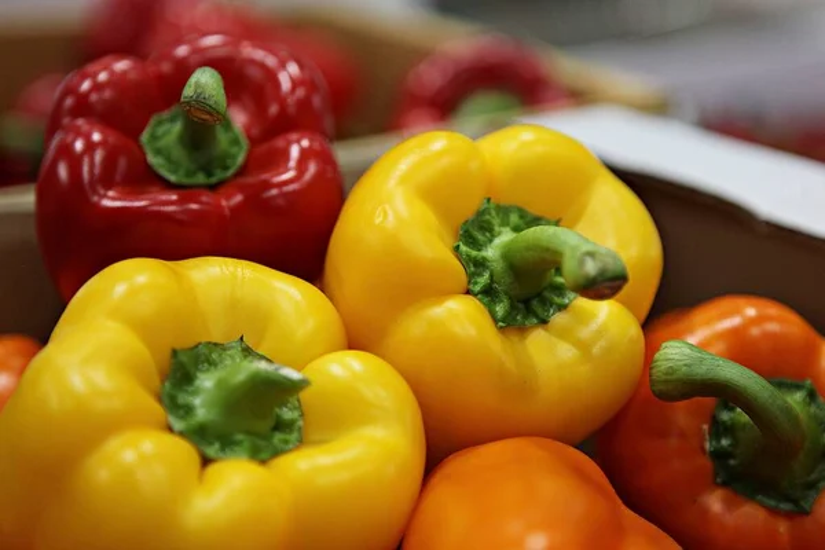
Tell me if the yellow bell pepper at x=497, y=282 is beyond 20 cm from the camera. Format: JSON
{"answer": true}

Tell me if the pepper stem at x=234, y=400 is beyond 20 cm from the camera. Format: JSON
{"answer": true}

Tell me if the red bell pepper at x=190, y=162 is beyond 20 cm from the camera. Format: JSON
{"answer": true}

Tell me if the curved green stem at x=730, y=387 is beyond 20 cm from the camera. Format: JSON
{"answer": true}

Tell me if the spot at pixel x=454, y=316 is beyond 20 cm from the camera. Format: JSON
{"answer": true}

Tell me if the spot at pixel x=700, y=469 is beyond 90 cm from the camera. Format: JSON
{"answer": false}

